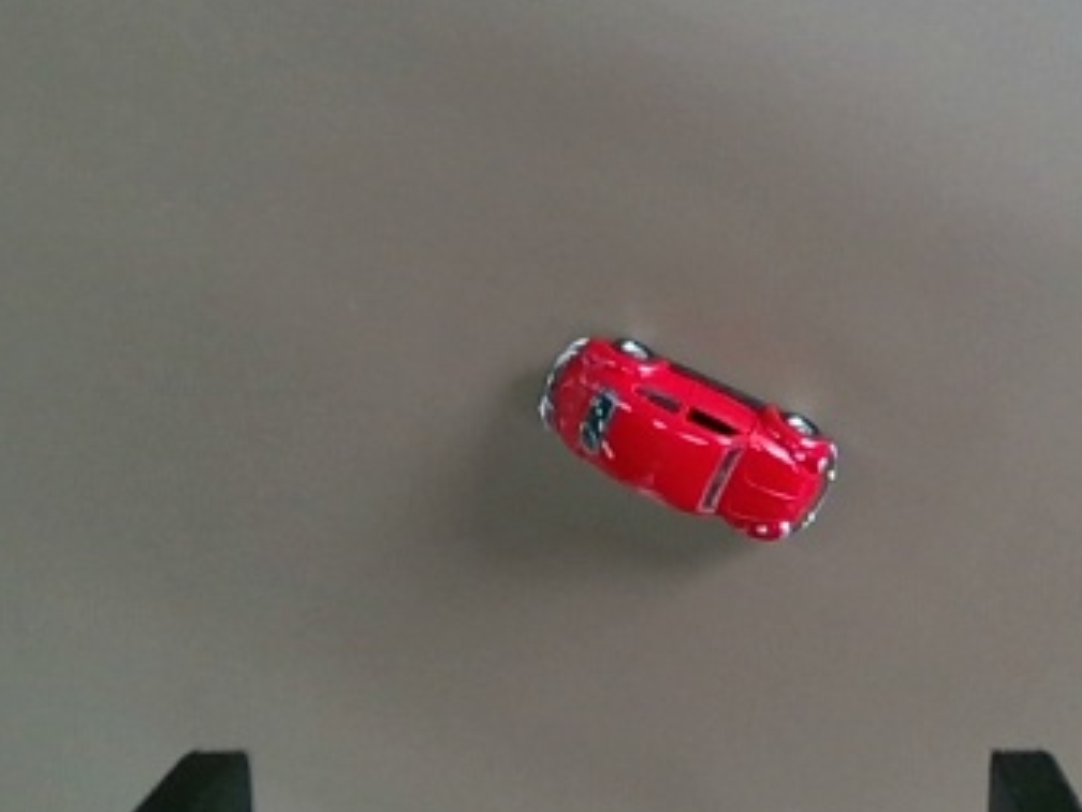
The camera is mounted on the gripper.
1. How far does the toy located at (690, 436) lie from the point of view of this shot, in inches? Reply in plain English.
The camera sees the toy located at (690, 436) at a depth of 17.5 inches.
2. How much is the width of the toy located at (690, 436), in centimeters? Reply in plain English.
From the image, the width of the toy located at (690, 436) is estimated at 4.9 centimeters.
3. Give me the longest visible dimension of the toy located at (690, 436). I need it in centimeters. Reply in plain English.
Physically, the toy located at (690, 436) is about 11.2 centimeters in length.
